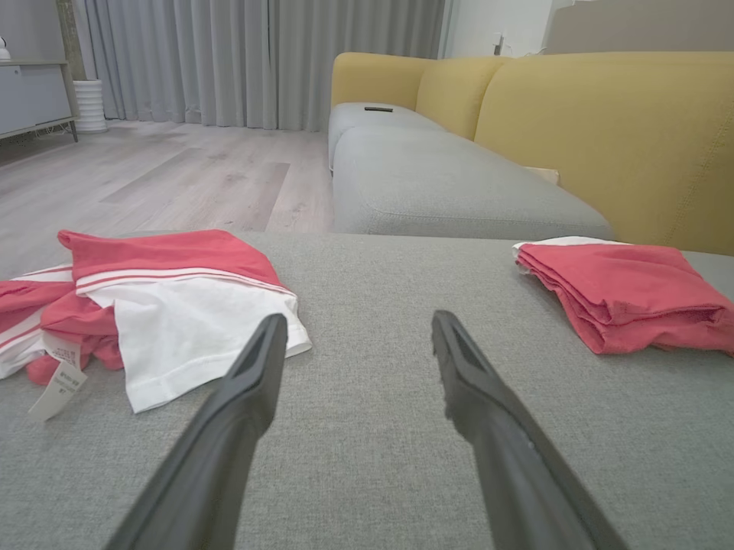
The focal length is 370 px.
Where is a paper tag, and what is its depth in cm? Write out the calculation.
Location: (67, 380)
Endpoints: (41, 420), (74, 367)
Size in pixels = √((74 - 41)² + (420 - 367)²) = 62 px
Actual size ≈ 3.5 cm
Depth = focal length × actual size / size in pixels = 370 × 3.5 / 62 = 20.9 cm
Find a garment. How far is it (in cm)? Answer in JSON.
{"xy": [638, 299], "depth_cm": 29.9}
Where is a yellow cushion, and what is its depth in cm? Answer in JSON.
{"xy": [689, 138], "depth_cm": 66.5}
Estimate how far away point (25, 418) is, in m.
0.222
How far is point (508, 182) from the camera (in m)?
0.868
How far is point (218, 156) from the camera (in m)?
2.459
